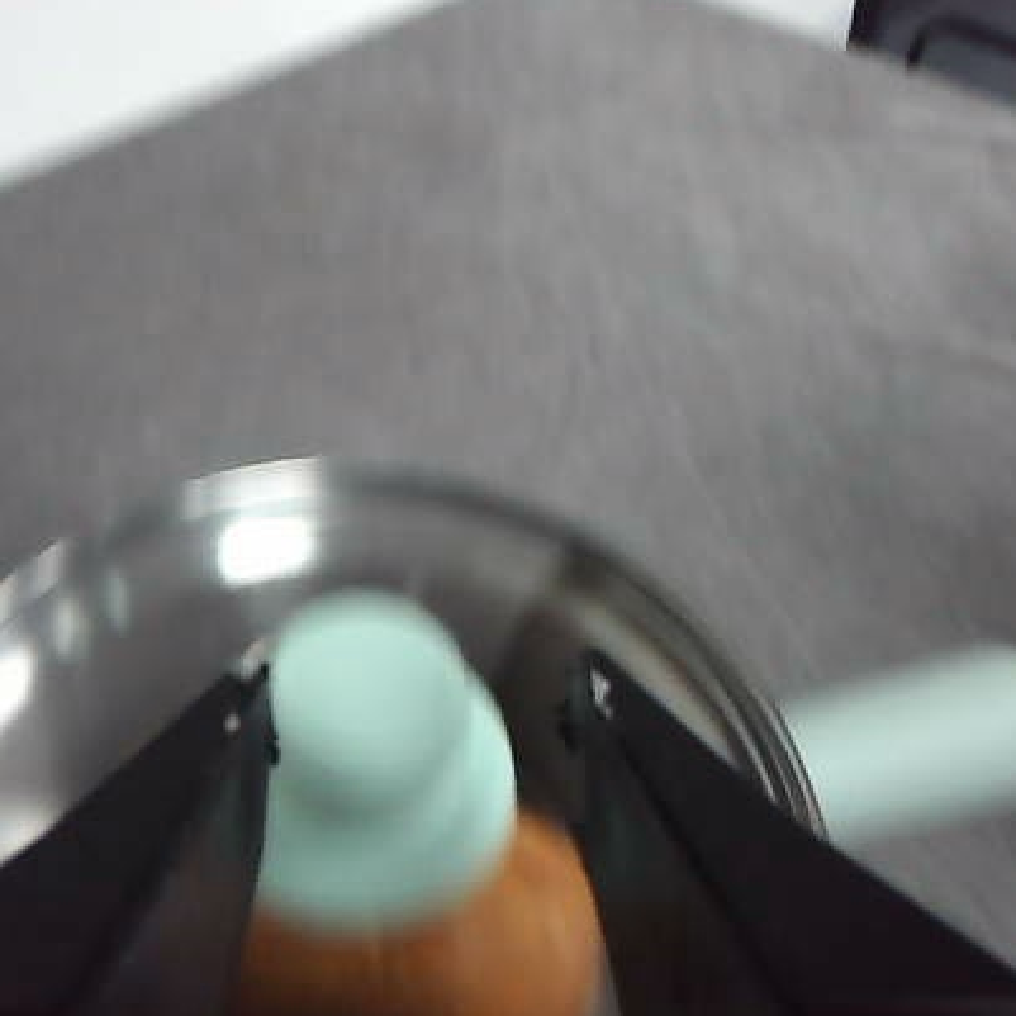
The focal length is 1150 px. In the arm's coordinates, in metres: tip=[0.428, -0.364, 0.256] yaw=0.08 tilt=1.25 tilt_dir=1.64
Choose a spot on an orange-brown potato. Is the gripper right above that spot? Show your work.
Orange-brown potato: at (419, 946)
Spot straight below the gripper: (419, 1014)
Gap right in the picture ≈ 0.001 m
Gap up in the picture ≈ 0.009 m
Picture right, in the arm's axes = (cos(yaw), sin(yaw)) = (cos(0.08), sin(0.08)) = (0.997, 0.080)
Picture up, in the arm's axes = (-sin(yaw), cos(yaw)) = (-0.080, 0.997)
Move = gap right × picture right + gap up × picture up = 0.001 × (0.997, 0.080) + 0.009 × (-0.080, 0.997) = (0.000, 0.009) m
New position = tip + move = (0.428, -0.364) + (0.000, 0.009) = (0.428, -0.355) m
Distance to move = √(0.000² + 0.009²) = 0.009 m
Lined up (within 0.02 m)? 0.009 < 0.02, so yes
